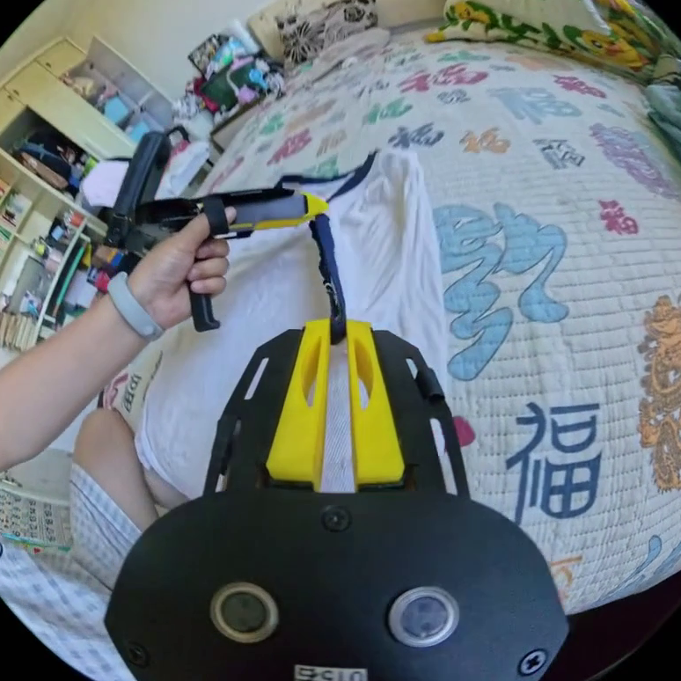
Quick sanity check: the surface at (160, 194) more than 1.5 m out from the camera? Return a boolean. false
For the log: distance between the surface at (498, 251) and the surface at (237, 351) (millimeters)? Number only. 254
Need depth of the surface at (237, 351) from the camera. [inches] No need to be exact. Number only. 10
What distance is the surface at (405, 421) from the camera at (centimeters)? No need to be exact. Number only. 7
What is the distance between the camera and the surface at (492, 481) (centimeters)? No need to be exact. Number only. 11
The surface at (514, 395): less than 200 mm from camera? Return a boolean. true
